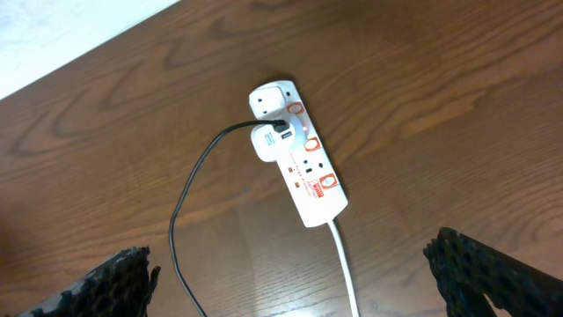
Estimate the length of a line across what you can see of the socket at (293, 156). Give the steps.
Actual size ~ 20.9 cm
Endpoints: (260, 86), (325, 223)
Apparent size = sqrt((325 - 260)**2 + (223 - 86)**2) = 152 px
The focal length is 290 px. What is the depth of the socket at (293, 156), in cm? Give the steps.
Depth = focal length * actual size / apparent size = 290 * 20.9 / 152 = 39.9 cm
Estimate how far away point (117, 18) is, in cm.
46.5
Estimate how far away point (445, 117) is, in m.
0.385
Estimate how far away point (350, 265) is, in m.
0.391
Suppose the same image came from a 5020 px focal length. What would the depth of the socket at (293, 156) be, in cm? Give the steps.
Depth = focal length * actual size / apparent size = 5020 * 20.9 / 152 = 690.2 cm
